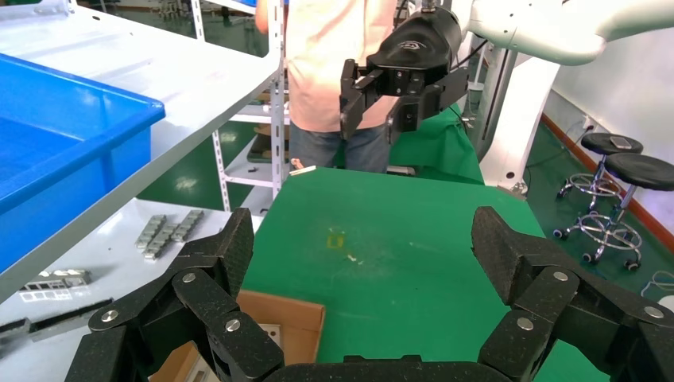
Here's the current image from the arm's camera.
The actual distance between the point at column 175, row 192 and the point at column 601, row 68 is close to 3.45 meters.
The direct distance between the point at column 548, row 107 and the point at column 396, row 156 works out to 2.96 meters.
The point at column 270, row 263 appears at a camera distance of 0.63 meters.
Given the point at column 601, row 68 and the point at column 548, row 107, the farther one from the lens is the point at column 548, row 107.
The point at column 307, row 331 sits 0.52 meters from the camera.
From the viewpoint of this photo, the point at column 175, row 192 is 2.16 meters away.
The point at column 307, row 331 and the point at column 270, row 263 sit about 0.16 meters from each other.
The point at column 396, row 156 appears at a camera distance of 1.43 meters.
